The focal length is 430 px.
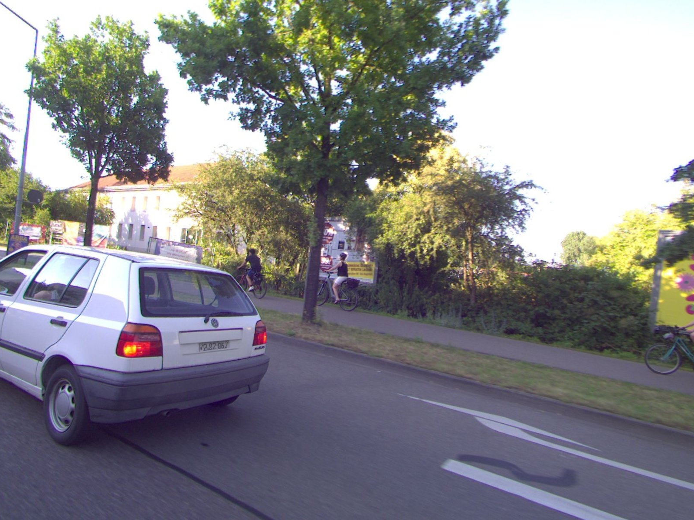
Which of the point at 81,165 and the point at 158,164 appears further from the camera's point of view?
the point at 158,164

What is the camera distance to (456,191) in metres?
13.9

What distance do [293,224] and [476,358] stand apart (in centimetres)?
1275

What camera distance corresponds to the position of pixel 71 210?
4128cm

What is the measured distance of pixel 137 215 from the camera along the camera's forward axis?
53839 millimetres

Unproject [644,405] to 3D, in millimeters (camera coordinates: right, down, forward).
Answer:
(4458, 2097, 6387)

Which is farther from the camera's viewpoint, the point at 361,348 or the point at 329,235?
the point at 329,235

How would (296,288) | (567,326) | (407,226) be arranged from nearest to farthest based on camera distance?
1. (567,326)
2. (407,226)
3. (296,288)

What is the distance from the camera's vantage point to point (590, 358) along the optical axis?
33.3 ft

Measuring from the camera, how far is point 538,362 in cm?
896

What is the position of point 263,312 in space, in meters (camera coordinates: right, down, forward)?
(-0.77, 0.46, 3.91)

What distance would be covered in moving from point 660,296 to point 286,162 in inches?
450

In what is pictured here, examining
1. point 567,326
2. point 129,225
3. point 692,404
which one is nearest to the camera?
point 692,404

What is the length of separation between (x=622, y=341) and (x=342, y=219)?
11399 millimetres

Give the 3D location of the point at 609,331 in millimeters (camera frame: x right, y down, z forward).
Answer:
(7889, 2067, 12871)

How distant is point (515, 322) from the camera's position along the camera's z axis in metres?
13.7

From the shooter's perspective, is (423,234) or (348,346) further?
(423,234)

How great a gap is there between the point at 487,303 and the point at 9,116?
68843 mm

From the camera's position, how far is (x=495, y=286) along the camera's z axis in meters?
15.9

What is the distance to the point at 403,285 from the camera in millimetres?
17843

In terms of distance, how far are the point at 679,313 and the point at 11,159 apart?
2427 inches

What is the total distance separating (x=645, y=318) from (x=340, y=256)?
11.4 metres

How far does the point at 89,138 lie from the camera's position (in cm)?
1417
